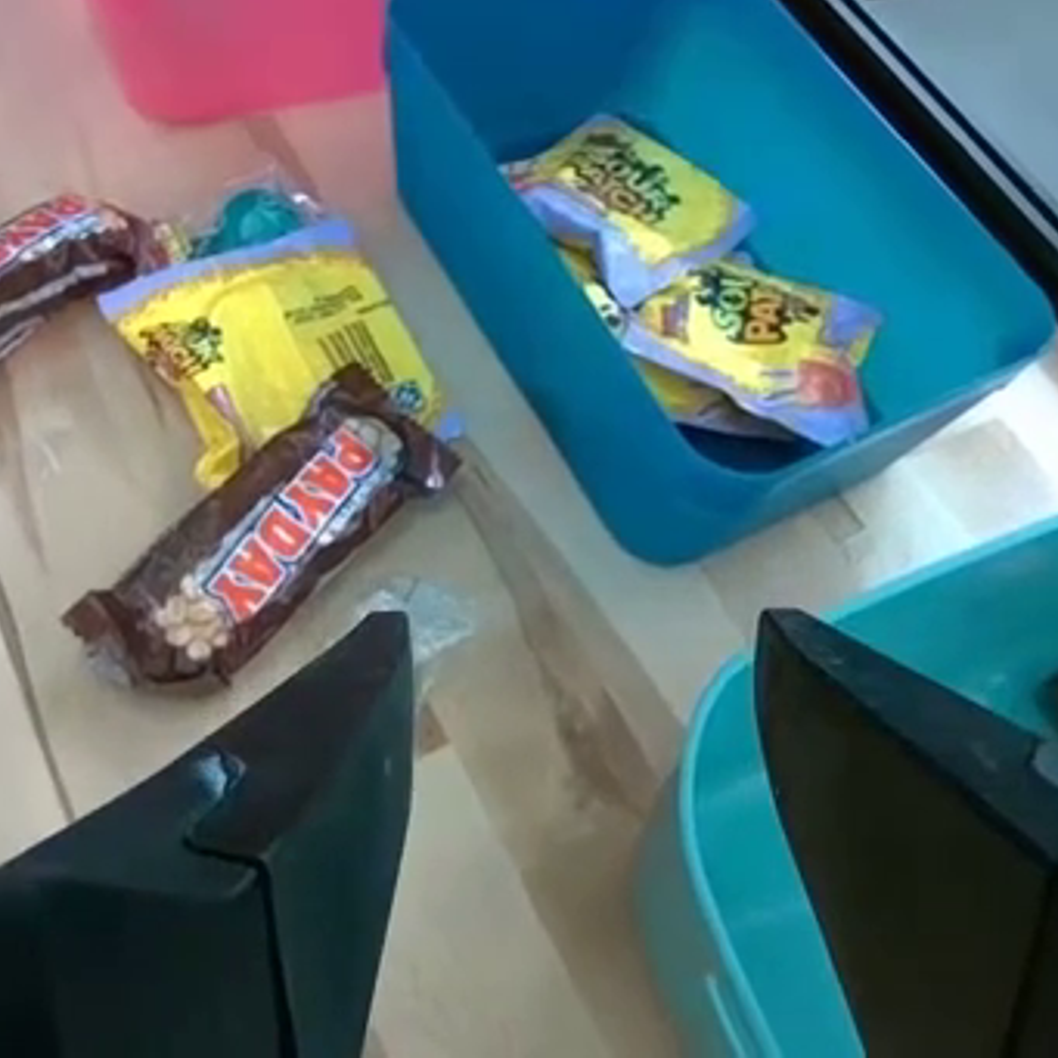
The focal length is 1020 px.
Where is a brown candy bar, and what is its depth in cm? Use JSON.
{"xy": [206, 594], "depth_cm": 23.9}
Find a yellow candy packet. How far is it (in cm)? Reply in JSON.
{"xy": [628, 203], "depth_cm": 33.3}
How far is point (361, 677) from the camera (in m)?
0.087
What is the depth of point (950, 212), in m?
0.289
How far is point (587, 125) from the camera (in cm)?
36.3
